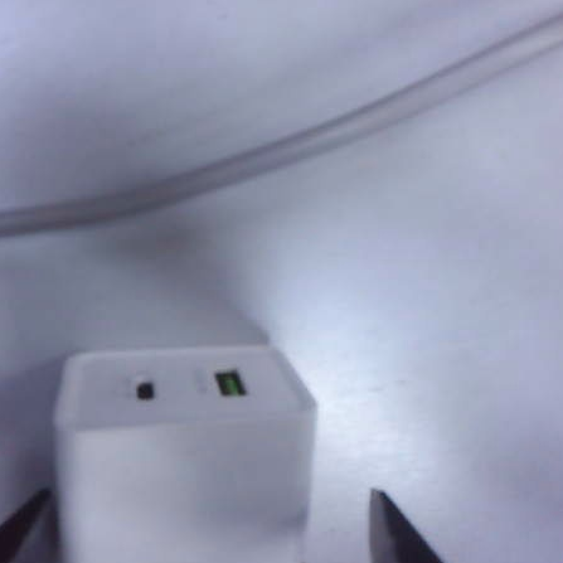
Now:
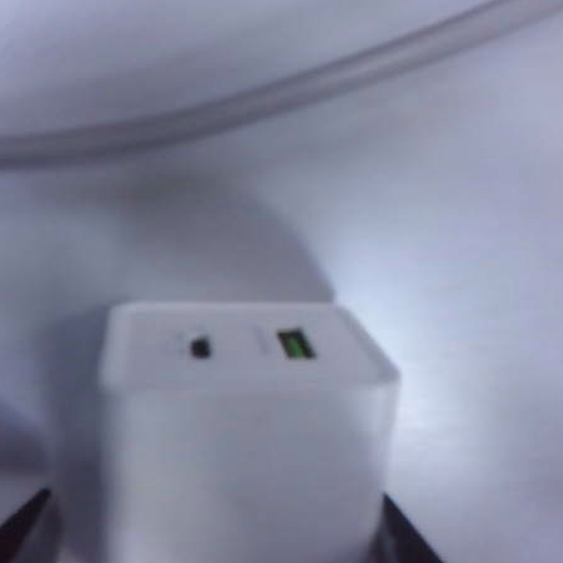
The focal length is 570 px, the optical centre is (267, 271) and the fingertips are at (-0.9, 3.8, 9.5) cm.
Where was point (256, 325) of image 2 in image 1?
[196, 368]
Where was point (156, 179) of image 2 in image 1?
[118, 244]
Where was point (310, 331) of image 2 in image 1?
[244, 371]
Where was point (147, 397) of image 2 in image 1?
[97, 436]
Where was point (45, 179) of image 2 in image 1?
[20, 247]
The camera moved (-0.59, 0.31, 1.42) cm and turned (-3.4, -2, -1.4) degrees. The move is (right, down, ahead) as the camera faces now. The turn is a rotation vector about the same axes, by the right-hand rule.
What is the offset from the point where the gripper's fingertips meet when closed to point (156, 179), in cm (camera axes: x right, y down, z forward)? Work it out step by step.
Match in image 1: (118, 244)
Lens distortion: small
Corrected for the turn = (118, 244) rotated by (3.4, 2, 1.4) degrees = (140, 207)
Parallax in y = 207 - 179 = 28 px
Pixels from centre = 207 - 271 = -64 px
Depth = (focal length * move down - pixels from centre * move ahead) / parallax = (570 * 0.31 - (-64) * 1.42) / 28 = (176.7 - (-90.88)) / 28 = 267.58 / 28 = 9.6 cm
Right of the camera = (x - centre x) * depth / focal length = (156 - 267) * 9.6 / 570 = -1.9 cm
Down from the camera = (y - centre y) * depth / focal length = (179 - 271) * 9.6 / 570 = -1.5 cm
Offset = (right, down, depth) - fingertips = (-1.9, -1.5, 9.6) - (-0.9, 3.8, 9.5) = (-1.0, -5.3, 0.1) cm
Between the fingers? no
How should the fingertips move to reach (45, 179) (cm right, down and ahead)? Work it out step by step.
Match in image 1: (20, 247)
Lens distortion: small
Corrected for the turn = (20, 247) rotated by (3.4, 2, 1.4) degrees = (43, 208)
Parallax in y = 208 - 179 = 29 px
Pixels from centre = 208 - 271 = -63 px
Depth = (focal length * move down - pixels from centre * move ahead) / parallax = (570 * 0.31 - (-63) * 1.42) / 29 = (176.7 - (-89.46)) / 29 = 266.16 / 29 = 9.2 cm
Right of the camera = (x - centre x) * depth / focal length = (45 - 267) * 9.2 / 570 = -3.6 cm
Down from the camera = (y - centre y) * depth / focal length = (179 - 271) * 9.2 / 570 = -1.5 cm
Offset = (right, down, depth) - fingertips = (-3.6, -1.5, 9.2) - (-0.9, 3.8, 9.5) = (-2.7, -5.3, -0.3) cm
Between the fingers? no
